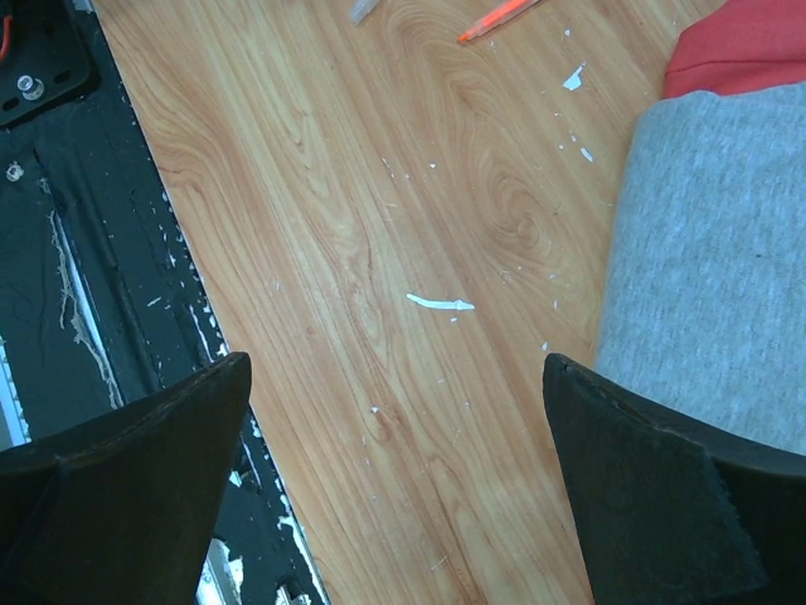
Forward distance along the tool axis, fingertips to the orange pen? No need to be exact.

201 mm

How far sideways must you move the gripper to be aligned with the orange pen? No need to be exact.

51 mm right

